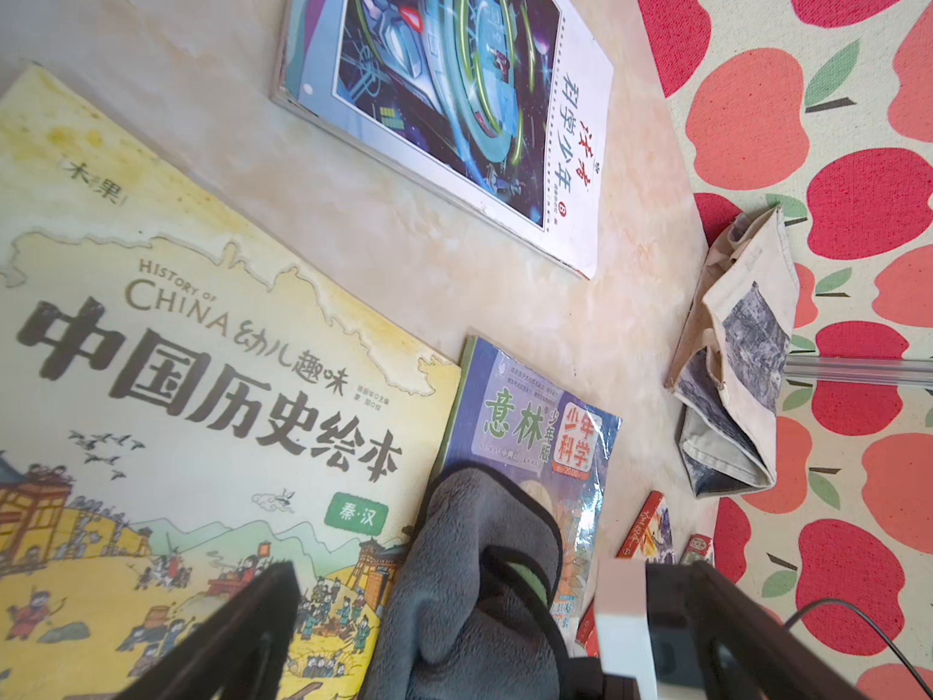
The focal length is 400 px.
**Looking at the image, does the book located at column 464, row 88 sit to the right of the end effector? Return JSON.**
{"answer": false}

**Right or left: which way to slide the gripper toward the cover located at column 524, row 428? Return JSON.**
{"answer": "right"}

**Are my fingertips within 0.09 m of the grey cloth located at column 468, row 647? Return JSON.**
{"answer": false}

